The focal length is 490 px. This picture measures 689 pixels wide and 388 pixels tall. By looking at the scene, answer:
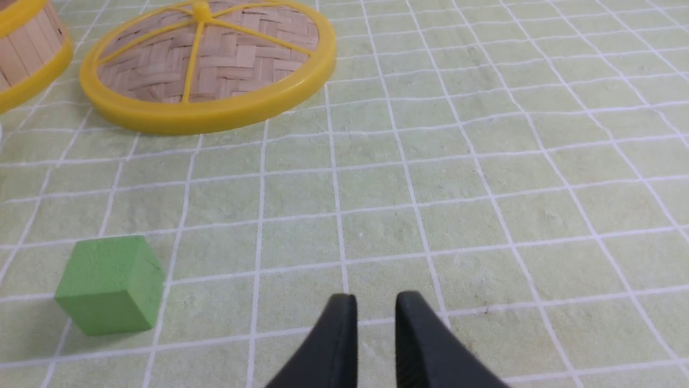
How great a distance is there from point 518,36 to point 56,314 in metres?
0.43

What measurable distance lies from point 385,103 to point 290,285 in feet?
0.61

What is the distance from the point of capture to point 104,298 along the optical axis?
228 millimetres

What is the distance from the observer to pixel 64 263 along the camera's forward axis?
0.28 metres

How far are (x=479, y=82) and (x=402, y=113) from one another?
0.261 ft

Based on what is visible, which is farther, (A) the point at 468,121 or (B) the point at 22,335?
(A) the point at 468,121

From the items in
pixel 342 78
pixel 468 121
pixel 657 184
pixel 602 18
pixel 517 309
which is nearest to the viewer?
pixel 517 309

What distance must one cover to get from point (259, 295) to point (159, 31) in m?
0.28

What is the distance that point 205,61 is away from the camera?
0.40 metres

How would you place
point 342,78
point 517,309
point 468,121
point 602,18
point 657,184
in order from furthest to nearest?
point 602,18, point 342,78, point 468,121, point 657,184, point 517,309

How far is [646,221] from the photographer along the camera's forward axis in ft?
0.94

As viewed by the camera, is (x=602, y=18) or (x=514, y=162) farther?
(x=602, y=18)

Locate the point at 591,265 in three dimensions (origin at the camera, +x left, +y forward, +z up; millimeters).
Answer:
(-128, 265, -34)

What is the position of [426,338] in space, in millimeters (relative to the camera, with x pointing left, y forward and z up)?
(-13, 91, -25)

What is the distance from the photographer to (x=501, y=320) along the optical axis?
0.24 m

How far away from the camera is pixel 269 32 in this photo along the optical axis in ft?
1.41

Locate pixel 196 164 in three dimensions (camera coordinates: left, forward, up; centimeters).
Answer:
(11.2, 34.6, 2.8)

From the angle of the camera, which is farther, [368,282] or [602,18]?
[602,18]

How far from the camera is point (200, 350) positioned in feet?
0.79

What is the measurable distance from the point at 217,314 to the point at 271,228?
0.212 feet

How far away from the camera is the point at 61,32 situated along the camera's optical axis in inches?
18.40

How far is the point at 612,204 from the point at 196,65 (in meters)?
0.32

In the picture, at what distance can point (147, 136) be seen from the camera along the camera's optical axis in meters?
0.38
